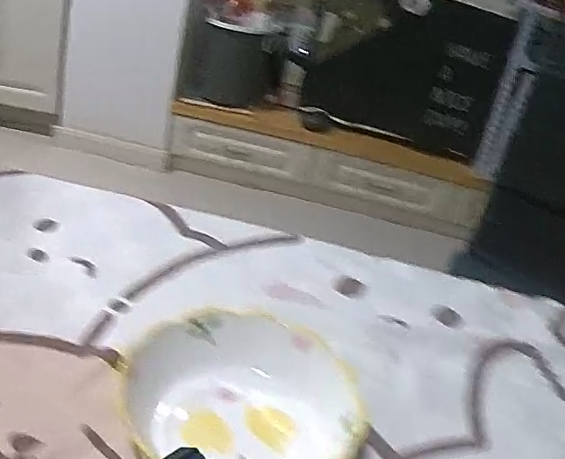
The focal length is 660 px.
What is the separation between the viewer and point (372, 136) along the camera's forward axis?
2.169 meters

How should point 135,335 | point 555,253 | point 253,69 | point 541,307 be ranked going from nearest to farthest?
point 135,335
point 541,307
point 555,253
point 253,69

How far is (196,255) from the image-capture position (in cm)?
56.0

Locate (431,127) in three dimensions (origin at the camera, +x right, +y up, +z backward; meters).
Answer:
(0.475, 0.336, -2.090)

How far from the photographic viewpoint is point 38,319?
1.515ft

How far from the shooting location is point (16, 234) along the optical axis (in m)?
0.544

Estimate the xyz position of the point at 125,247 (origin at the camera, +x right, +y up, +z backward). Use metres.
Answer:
(-0.136, -0.014, -0.555)

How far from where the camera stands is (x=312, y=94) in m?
2.146

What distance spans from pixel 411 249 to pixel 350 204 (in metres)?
0.271

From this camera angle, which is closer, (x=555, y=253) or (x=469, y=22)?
(x=555, y=253)

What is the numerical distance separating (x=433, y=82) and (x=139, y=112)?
98.1 cm

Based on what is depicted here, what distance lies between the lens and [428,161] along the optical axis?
2.119 metres

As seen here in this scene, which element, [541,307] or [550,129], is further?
[550,129]

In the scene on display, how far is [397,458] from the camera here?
0.402m

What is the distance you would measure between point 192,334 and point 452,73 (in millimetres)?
1760

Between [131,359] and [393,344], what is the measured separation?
213mm

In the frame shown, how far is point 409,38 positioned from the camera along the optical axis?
6.486 ft

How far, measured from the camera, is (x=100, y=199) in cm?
61.3

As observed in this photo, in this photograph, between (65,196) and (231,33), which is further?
(231,33)

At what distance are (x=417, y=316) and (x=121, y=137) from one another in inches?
74.27

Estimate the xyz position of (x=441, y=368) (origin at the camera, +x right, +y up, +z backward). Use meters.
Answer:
(0.121, -0.106, -0.484)

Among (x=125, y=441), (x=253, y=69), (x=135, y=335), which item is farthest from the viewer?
(x=253, y=69)

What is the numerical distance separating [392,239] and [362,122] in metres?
0.400
